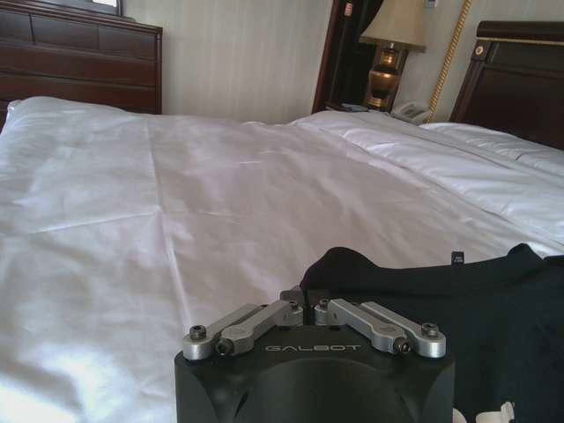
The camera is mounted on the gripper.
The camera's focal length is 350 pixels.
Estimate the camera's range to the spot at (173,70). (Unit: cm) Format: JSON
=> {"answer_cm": 295.1}
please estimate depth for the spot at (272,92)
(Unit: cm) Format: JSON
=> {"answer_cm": 339.3}
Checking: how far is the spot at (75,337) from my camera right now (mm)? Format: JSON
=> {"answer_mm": 329}
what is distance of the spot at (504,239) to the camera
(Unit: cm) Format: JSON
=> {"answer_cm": 73.1}
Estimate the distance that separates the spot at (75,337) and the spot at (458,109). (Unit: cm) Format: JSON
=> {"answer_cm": 221.1}
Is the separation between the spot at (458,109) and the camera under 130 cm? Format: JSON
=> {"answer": false}
